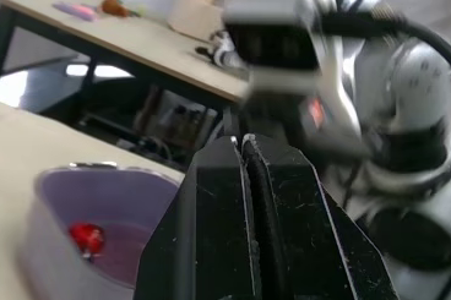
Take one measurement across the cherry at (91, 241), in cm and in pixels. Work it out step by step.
Actual span ≈ 3.0 cm
Edge pixels: (79, 223), (99, 252)
Apparent span = sqrt((99 - 79)^2 + (252 - 223)^2) = 35 px
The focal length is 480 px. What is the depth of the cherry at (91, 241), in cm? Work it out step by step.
Distance = focal length * actual span / apparent span = 480 * 3.0 / 35 = 41.1 cm
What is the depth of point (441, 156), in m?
0.319
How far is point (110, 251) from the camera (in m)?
0.411
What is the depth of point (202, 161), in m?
0.076
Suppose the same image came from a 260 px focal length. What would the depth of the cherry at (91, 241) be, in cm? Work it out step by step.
Distance = focal length * actual span / apparent span = 260 * 3.0 / 35 = 22.3 cm
